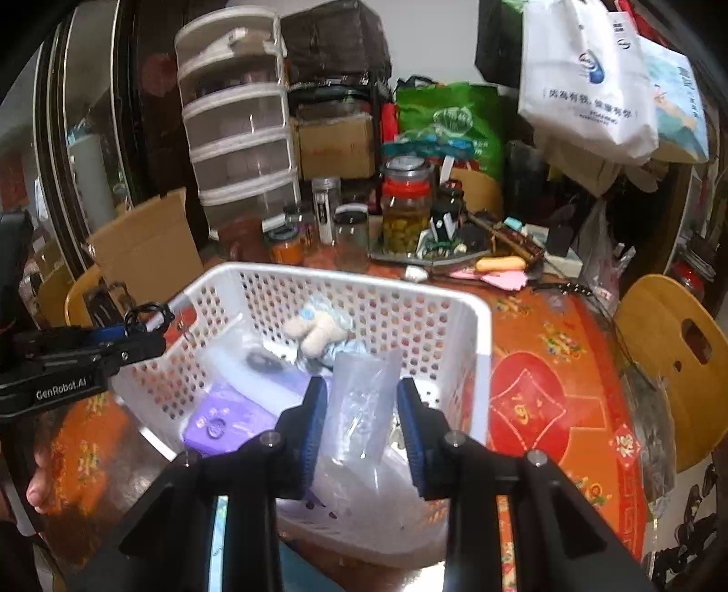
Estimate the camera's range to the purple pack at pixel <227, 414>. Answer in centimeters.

About 19.7 cm.

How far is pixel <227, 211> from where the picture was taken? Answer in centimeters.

About 52.4 cm.

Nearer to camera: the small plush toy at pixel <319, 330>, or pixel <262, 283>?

The small plush toy at pixel <319, 330>.

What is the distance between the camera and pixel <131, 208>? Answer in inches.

About 26.9 in.

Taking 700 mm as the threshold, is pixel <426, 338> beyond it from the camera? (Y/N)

N.

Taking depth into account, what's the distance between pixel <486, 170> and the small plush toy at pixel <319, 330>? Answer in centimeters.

About 85.3 cm.

